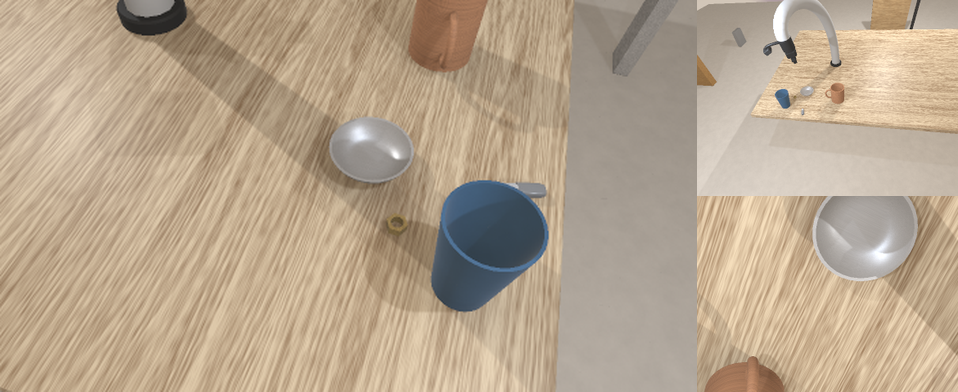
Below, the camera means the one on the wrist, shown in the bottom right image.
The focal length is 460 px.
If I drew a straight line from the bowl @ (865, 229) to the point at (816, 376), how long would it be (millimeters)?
170 mm

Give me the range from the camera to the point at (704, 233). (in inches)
15.9 in

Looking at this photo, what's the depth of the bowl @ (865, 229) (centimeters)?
41.7 cm

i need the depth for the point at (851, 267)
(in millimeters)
422 mm

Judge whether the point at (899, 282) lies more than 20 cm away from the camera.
yes

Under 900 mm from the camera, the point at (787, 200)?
yes

